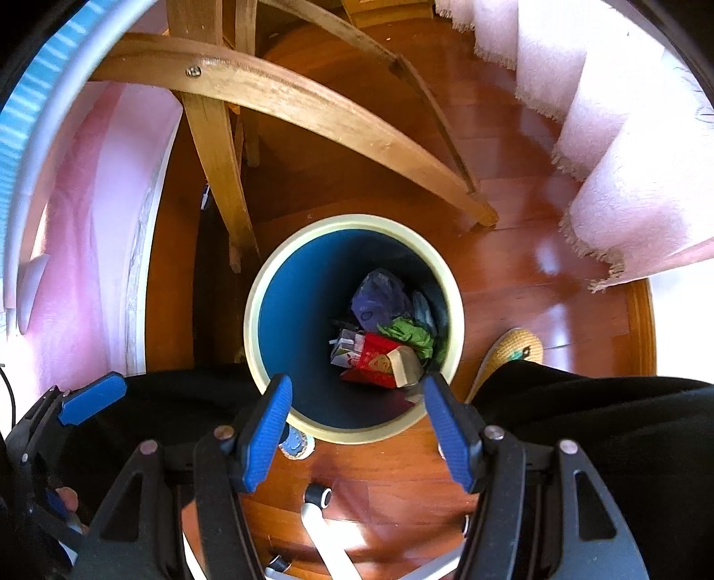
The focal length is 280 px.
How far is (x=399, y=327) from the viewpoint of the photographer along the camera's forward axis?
416 mm

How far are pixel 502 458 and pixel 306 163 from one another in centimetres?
70.5

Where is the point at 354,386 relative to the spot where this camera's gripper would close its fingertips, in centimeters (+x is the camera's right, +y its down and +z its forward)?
(-0.8, 9.6, 31.4)

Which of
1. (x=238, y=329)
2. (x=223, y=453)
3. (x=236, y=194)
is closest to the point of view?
(x=223, y=453)

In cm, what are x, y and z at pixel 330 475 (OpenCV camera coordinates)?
(-5.8, 35.9, 50.1)

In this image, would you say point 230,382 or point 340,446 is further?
point 340,446

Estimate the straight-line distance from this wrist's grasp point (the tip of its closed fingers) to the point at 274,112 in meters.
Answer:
0.203

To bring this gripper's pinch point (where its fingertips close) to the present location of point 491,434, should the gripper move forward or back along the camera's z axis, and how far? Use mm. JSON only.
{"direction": "back", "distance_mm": 56}

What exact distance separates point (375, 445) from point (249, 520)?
1.538 feet

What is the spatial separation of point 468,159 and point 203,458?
65.3 centimetres

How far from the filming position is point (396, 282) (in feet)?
1.346

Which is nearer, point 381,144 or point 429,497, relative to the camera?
point 381,144

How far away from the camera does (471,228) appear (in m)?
0.491

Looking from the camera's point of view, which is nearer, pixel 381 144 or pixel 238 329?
pixel 381 144

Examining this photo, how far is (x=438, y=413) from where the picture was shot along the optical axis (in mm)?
97

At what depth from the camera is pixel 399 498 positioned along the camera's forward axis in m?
0.458

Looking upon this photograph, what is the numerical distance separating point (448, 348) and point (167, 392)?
1.244ft

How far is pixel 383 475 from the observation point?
474 millimetres

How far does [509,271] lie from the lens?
46.3 centimetres

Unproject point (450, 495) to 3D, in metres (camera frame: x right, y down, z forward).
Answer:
(0.188, 0.382, 0.432)

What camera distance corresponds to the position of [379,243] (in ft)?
1.048

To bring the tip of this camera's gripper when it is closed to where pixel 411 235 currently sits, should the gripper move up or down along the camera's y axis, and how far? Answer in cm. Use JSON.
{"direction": "up", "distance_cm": 10.7}

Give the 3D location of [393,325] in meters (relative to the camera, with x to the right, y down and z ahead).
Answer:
(0.055, 0.028, 0.422)

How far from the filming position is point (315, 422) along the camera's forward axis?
27.4 centimetres

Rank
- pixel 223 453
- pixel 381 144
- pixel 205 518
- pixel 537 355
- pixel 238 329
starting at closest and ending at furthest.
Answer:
1. pixel 205 518
2. pixel 223 453
3. pixel 381 144
4. pixel 537 355
5. pixel 238 329

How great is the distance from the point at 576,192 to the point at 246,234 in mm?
687

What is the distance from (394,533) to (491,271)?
596 millimetres
